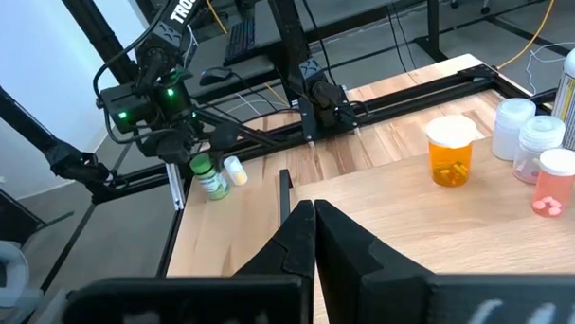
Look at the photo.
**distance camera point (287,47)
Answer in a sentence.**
Point (287,47) has a depth from the camera of 0.604 m.

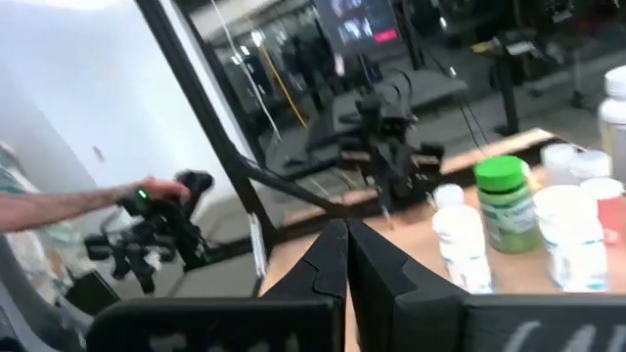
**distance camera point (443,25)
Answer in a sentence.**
Point (443,25) has a depth from the camera of 3.253 m.

